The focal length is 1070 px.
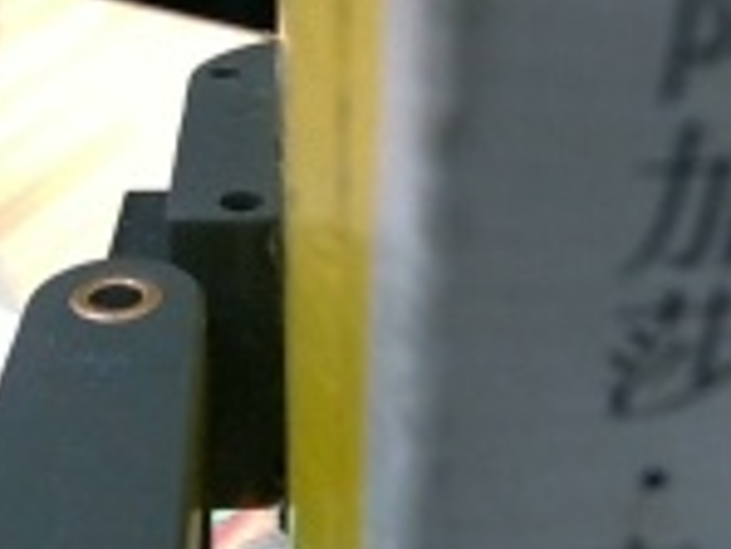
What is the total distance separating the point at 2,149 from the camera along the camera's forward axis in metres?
0.469

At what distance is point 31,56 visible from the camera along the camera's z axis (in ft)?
1.764

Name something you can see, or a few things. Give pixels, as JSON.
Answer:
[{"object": "book", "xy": [630, 139]}]

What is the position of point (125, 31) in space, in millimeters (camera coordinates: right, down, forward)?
(-130, -131, 559)

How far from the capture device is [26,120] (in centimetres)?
48.9

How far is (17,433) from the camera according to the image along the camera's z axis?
0.064 metres

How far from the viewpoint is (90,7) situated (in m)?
0.583

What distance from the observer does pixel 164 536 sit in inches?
2.28

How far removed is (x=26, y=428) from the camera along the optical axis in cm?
6.5

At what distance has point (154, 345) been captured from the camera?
72mm

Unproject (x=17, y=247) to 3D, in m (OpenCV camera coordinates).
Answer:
(-0.138, -0.011, 0.415)
